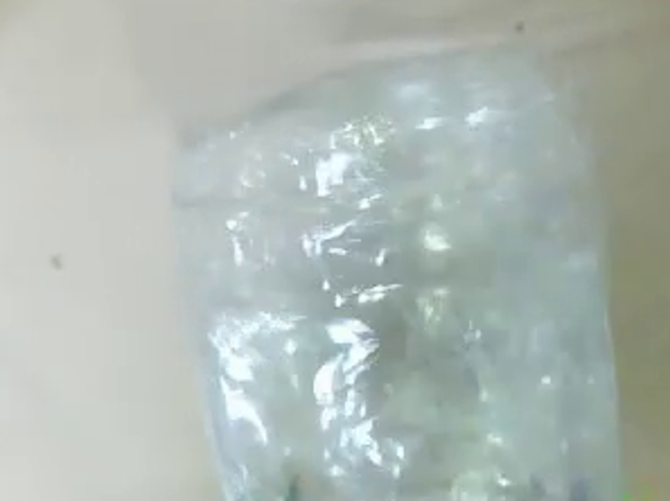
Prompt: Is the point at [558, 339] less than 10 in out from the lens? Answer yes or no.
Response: Yes

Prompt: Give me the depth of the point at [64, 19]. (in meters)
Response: Around 0.160 m

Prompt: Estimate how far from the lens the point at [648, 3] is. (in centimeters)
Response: Around 13.0 cm

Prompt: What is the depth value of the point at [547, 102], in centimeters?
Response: Around 13.5 cm

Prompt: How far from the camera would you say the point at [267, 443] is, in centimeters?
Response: Around 12.9 cm

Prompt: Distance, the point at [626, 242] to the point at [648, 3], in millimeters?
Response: Around 45 mm

